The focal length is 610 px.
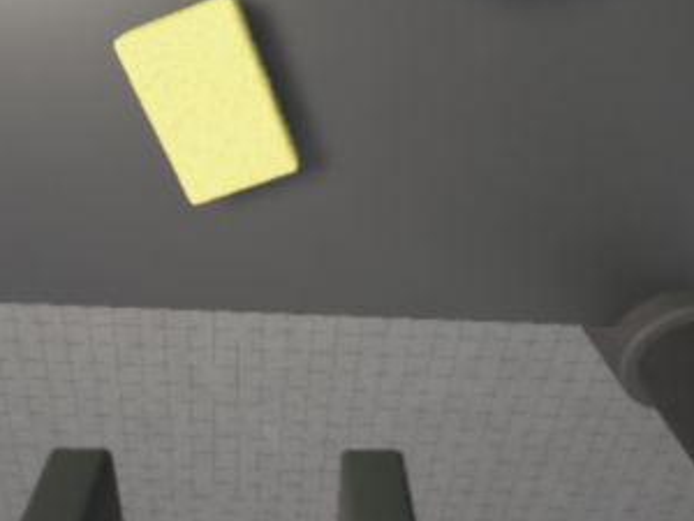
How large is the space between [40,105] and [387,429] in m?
1.352

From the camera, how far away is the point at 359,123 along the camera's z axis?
34.6cm

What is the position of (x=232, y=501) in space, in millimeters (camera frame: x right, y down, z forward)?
(-304, 621, 1654)

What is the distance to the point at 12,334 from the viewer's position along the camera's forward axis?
1322 mm

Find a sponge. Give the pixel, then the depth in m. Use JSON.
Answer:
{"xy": [209, 98], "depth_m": 0.302}

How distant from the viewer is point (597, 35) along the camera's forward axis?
33.1 cm

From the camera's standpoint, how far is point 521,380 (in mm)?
1502

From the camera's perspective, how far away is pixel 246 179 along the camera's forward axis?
1.075 feet

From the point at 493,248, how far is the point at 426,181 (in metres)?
0.066

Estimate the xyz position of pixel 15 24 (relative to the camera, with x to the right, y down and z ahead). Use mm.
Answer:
(-176, -125, 299)

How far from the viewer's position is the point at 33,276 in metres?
0.382

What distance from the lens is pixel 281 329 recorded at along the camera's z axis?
53.98 inches

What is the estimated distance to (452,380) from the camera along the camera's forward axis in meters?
1.486
